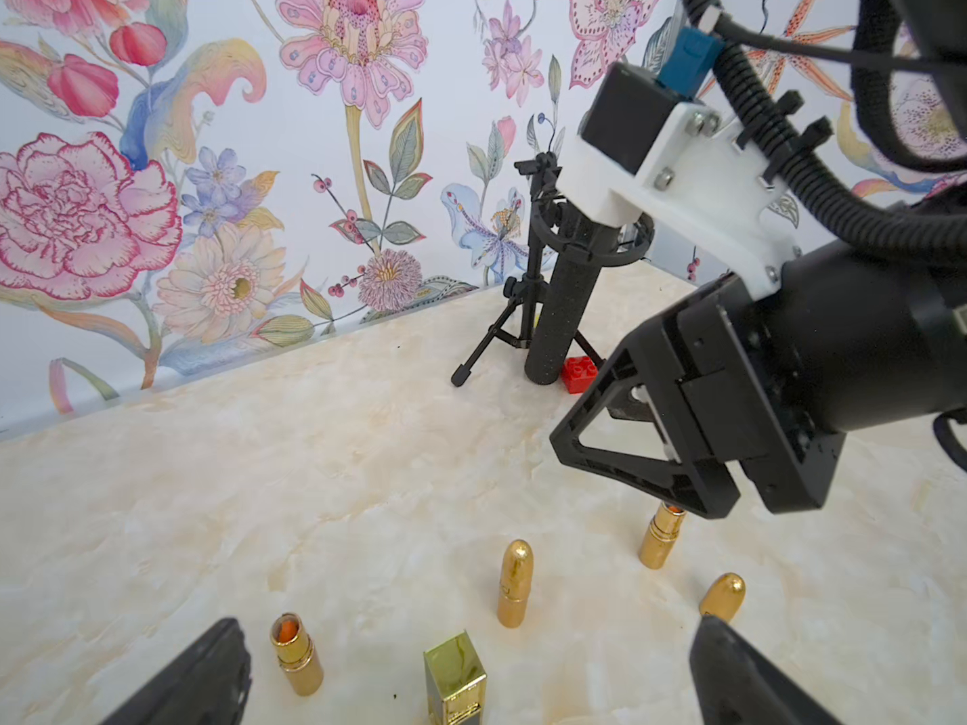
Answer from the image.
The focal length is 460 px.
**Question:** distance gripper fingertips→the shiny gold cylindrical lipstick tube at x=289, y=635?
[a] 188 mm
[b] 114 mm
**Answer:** [a]

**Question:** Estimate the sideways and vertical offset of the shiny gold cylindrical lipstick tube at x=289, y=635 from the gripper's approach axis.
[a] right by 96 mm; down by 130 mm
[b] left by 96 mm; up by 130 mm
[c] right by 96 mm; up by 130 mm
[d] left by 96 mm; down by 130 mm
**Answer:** [d]

